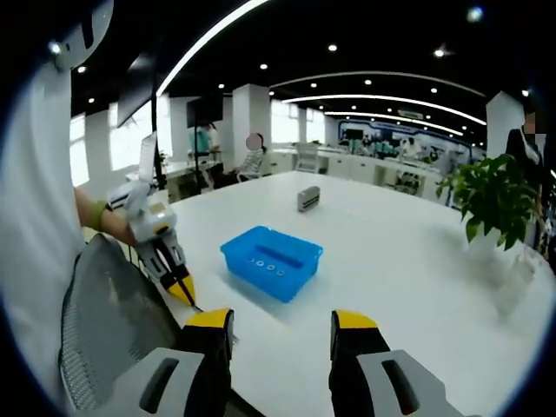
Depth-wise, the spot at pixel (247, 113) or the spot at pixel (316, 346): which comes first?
spot at pixel (316, 346)
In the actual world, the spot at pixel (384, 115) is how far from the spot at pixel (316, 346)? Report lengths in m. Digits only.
6.41
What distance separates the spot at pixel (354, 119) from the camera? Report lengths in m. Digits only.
5.27
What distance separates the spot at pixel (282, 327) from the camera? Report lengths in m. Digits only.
0.24
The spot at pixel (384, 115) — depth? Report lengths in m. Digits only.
4.42
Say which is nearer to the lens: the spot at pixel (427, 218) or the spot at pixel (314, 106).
spot at pixel (427, 218)
